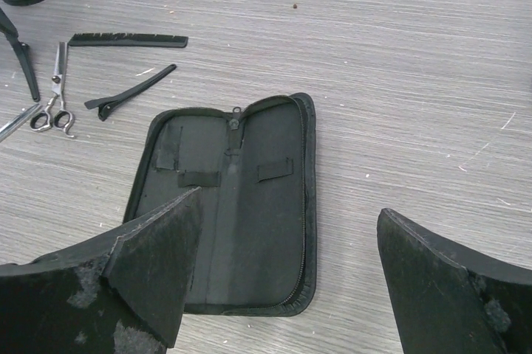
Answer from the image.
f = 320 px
Measured along the approach axis, the fingertips are short of the slim black clip at pixel (108, 103) by 9 inches.
Taken left-right from the claw, the silver scissors at pixel (53, 119) is located 11 inches left.
The lateral move that lines the hand up with the slim black clip at pixel (108, 103) is 8 inches left.
